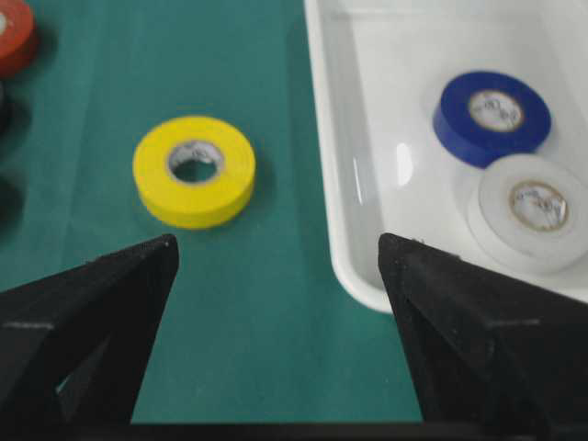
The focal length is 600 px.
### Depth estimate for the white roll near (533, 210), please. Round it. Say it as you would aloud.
Fourteen inches

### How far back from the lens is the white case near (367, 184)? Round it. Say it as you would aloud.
Fifteen inches

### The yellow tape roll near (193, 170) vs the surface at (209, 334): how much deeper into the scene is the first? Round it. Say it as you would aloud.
Two inches

